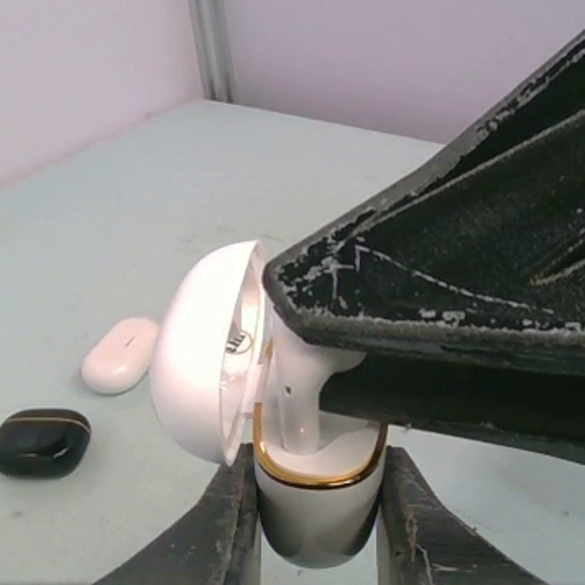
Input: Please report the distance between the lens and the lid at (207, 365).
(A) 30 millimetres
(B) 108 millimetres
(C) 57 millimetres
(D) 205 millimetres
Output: B
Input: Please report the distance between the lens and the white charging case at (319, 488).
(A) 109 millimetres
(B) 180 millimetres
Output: A
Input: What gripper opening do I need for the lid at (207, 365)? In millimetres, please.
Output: 17 millimetres
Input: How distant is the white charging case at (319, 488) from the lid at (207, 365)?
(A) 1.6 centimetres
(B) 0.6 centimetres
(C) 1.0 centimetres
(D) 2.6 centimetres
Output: D
